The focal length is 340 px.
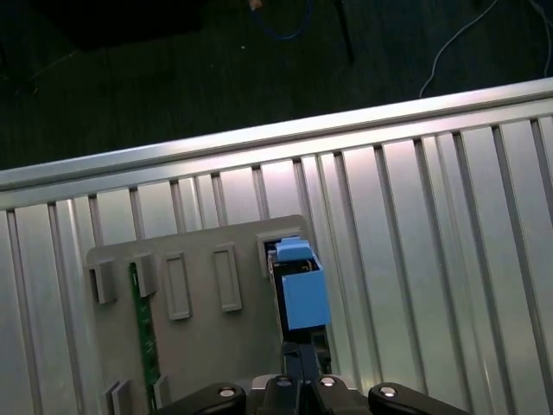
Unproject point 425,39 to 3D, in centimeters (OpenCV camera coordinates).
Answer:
(52.4, -60.8, 119.2)

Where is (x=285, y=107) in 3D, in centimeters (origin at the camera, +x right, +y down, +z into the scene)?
(3.0, -35.5, 116.4)

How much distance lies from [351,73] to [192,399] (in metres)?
1.24

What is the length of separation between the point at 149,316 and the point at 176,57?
3.563 feet

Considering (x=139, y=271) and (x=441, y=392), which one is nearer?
(x=139, y=271)

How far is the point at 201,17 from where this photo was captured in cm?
117.4

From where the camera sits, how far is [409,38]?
1191mm

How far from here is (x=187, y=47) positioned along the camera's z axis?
3.831 feet

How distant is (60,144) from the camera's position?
3.749 ft

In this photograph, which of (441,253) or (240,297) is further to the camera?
(441,253)

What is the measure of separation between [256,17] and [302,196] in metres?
1.08

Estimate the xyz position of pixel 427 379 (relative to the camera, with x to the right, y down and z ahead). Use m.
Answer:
(0.142, 0.158, 0.320)

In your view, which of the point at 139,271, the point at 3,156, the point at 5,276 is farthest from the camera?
the point at 3,156

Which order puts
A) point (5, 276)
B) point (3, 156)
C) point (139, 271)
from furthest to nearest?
point (3, 156)
point (5, 276)
point (139, 271)

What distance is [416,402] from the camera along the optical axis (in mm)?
99

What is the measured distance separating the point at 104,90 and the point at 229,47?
1.484ft

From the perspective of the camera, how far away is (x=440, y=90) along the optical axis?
118.3 cm

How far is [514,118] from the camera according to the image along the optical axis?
334 millimetres

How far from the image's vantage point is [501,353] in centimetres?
32.5

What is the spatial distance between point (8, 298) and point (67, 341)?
69 mm

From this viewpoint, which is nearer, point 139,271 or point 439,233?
point 139,271

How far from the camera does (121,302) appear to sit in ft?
1.02

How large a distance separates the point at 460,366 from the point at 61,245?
398 mm
